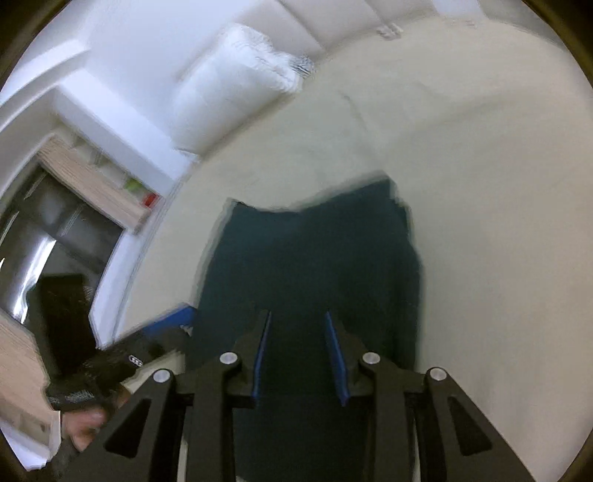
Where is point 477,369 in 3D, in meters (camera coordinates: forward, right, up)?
(0.106, 0.121, -0.075)

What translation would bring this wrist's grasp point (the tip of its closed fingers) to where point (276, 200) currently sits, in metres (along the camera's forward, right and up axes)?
(0.241, -0.038, 0.132)

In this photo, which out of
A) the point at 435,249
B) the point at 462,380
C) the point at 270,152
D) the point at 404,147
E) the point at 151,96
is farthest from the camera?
the point at 151,96

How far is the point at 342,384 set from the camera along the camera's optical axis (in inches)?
2.85

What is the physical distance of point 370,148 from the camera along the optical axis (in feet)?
0.951

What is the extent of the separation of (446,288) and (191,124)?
3.680 ft

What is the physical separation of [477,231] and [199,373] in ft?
0.700

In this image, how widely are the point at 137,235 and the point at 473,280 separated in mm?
2507

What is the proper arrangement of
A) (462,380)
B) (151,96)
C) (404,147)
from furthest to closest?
(151,96)
(404,147)
(462,380)

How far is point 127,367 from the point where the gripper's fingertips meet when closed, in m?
0.183

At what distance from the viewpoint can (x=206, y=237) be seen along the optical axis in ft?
1.529

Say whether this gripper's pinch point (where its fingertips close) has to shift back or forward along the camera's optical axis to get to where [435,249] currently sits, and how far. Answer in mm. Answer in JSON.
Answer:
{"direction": "forward", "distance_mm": 41}

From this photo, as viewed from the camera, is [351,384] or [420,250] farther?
[420,250]

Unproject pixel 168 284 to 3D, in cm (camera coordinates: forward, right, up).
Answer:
(47.6, -30.7, -6.0)

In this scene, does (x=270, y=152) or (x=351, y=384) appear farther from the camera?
(x=270, y=152)

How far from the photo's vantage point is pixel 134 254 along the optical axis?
160.3 centimetres

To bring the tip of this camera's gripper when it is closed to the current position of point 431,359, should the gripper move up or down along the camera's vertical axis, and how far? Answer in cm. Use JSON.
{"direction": "down", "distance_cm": 3.5}

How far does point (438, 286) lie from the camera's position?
155 millimetres

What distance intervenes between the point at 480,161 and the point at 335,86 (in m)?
0.550

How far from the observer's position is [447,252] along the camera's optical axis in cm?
16.1

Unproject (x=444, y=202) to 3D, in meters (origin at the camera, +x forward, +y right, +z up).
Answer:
(0.182, 0.139, 0.053)

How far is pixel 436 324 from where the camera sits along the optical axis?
14.2 centimetres

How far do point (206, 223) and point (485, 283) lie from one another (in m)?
0.529

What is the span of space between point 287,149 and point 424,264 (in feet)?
1.312

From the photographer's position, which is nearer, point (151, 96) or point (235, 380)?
point (235, 380)

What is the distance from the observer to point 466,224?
159mm

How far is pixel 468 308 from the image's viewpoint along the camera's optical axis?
131 millimetres
